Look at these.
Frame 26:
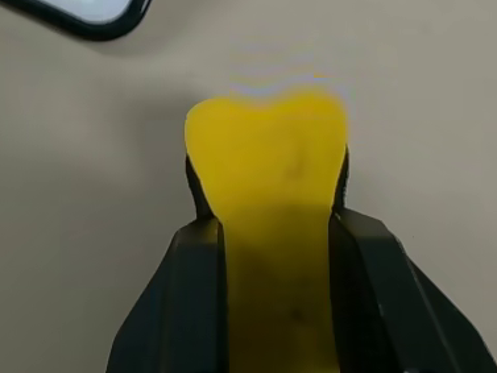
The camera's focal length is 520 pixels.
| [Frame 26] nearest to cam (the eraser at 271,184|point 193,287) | Point 193,287. |
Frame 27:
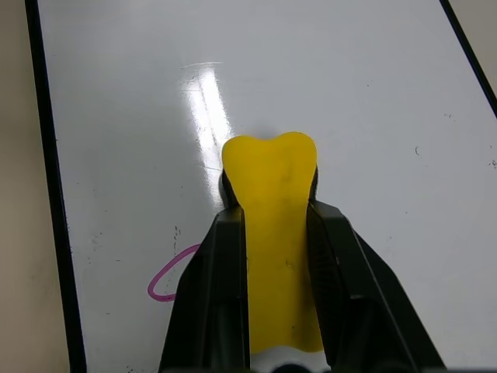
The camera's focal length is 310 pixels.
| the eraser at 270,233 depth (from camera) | 9 cm. |
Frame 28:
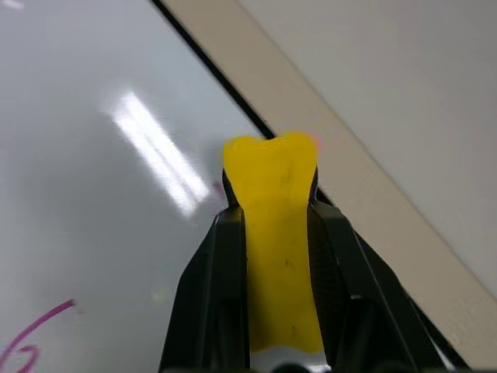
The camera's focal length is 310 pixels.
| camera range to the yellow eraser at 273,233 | 9 cm. |
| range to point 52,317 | 10 cm. |
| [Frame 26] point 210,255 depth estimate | 7 cm. |
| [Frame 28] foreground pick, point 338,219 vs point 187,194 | Point 338,219. |
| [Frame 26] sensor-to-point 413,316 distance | 7 cm. |
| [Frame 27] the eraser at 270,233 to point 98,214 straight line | 6 cm. |
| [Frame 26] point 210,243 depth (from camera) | 8 cm. |
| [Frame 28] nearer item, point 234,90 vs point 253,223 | Point 253,223. |
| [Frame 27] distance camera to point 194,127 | 12 cm. |
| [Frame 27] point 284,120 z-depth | 13 cm. |
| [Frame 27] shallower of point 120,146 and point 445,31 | Point 120,146. |
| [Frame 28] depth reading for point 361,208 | 12 cm. |
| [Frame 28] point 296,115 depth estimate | 13 cm. |
